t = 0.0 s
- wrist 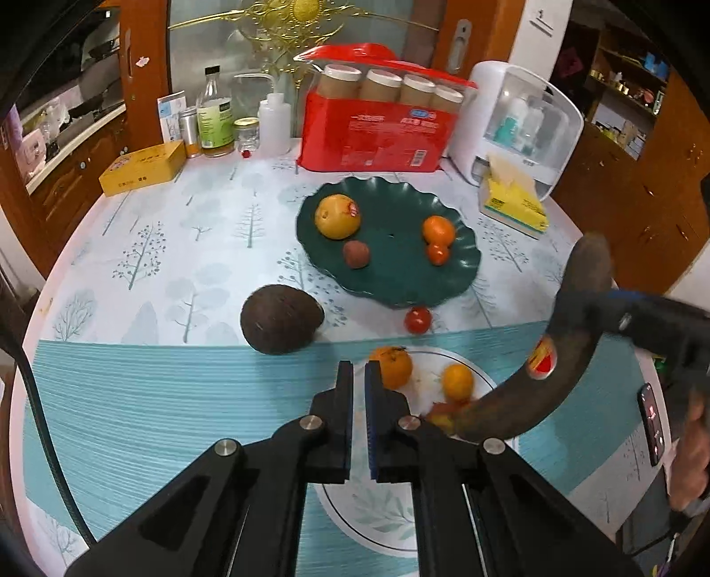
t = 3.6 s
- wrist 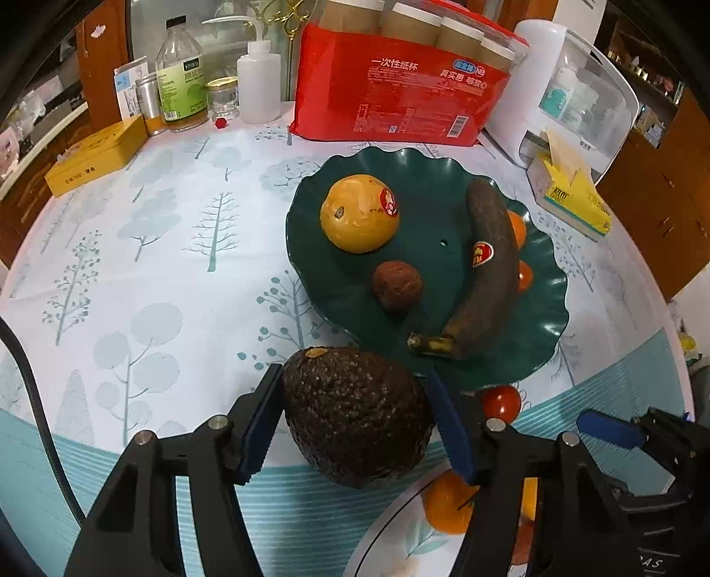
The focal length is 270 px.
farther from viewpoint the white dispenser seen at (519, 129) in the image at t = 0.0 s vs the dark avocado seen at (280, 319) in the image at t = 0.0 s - the white dispenser
